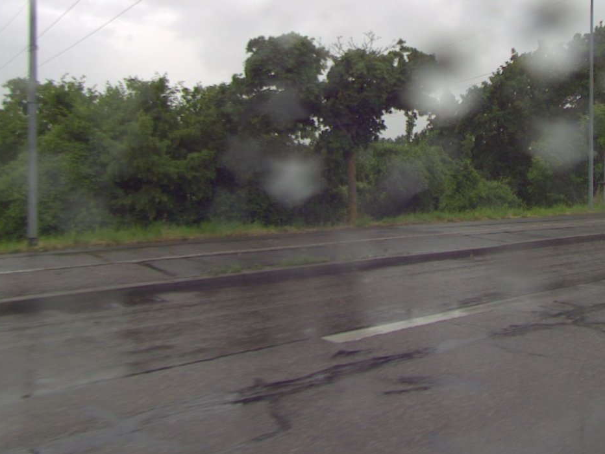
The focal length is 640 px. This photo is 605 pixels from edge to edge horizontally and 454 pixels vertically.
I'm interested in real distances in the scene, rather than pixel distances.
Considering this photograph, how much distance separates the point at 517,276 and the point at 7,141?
13.7 meters

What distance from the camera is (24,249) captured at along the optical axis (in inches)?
402

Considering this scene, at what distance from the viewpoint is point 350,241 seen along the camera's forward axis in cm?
1197

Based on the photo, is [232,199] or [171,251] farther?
[232,199]

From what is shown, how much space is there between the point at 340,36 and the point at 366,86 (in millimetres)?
1810

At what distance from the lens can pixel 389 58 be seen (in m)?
13.8

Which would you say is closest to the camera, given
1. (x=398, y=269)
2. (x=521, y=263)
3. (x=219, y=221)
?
(x=398, y=269)

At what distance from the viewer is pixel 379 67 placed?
13370 millimetres

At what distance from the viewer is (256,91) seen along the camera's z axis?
1421 cm

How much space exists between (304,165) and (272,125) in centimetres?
364

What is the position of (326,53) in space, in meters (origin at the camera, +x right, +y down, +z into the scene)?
(0.52, -3.64, 13.78)

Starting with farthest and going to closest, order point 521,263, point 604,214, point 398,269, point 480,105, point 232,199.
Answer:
1. point 480,105
2. point 604,214
3. point 232,199
4. point 521,263
5. point 398,269

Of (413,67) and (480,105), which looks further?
(480,105)

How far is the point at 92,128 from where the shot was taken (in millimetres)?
14798

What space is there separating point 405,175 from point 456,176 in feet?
13.7

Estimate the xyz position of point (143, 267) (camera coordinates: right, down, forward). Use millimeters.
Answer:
(-2127, 508, 8886)

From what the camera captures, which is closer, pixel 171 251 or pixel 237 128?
pixel 171 251

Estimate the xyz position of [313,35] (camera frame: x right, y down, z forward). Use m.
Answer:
(0.24, -4.20, 14.43)

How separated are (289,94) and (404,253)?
5.31 metres

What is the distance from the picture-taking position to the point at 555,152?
26145 millimetres

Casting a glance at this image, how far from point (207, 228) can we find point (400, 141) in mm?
10657

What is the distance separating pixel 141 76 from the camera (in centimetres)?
1588

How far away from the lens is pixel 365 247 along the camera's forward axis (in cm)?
1125
